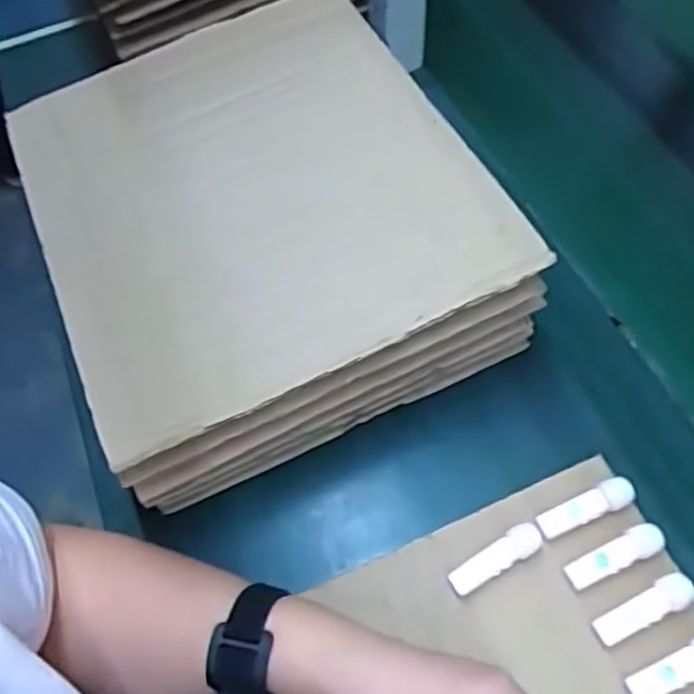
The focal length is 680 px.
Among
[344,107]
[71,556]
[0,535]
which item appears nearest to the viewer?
[0,535]

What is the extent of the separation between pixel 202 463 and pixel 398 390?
5.62 inches

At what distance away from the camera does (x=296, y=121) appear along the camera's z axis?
524mm

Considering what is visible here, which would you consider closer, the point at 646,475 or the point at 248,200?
the point at 646,475

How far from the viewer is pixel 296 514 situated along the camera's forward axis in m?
0.479

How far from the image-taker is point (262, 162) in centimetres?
53.4

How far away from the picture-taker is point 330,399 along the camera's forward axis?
0.440 metres

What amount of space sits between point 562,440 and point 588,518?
60 millimetres

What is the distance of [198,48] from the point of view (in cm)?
57.7

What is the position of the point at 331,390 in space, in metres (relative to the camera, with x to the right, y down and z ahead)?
(-0.010, 0.028, 0.432)

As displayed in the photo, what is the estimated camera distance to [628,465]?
465 millimetres

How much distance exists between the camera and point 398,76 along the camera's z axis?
520mm

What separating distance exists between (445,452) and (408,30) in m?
0.400

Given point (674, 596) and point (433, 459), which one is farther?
point (433, 459)

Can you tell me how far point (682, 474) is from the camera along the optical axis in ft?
1.520

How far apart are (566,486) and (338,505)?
0.517 ft

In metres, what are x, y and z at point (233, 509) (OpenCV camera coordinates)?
(-0.080, 0.115, 0.481)

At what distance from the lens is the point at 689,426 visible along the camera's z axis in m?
0.483

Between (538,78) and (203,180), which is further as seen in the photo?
(538,78)

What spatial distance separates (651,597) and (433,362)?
7.75 inches

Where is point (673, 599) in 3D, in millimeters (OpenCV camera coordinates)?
(199, 154, 414)

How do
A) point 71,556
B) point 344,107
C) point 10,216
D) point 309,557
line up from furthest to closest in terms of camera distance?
point 10,216 > point 344,107 > point 309,557 > point 71,556

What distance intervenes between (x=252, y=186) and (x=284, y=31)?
0.140 metres
